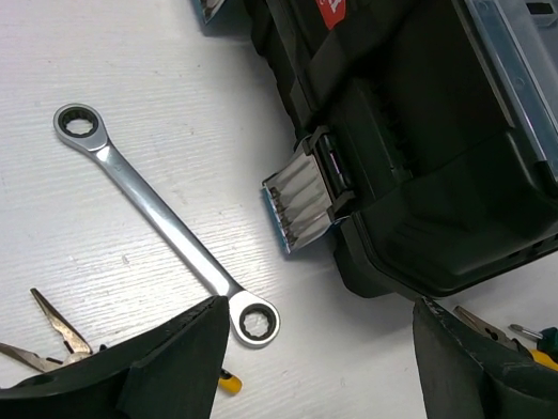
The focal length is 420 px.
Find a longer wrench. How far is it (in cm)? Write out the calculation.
Position in the image: (160, 218)
Opposite edges: (60, 108), (271, 341)
Size in the image = sqrt((271 - 60)^2 + (341 - 108)^2) = 314 px
Real size ≈ 23.3 cm
Distance = focal length * real size / size in the image = 420 * 23.3 / 314 = 31.2 cm
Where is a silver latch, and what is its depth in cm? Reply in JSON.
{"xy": [305, 202], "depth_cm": 31.7}
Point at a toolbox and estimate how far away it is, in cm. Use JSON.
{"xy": [449, 213], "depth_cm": 21.5}
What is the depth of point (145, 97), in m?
0.340
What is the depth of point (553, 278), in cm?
46.0
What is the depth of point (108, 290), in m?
0.294
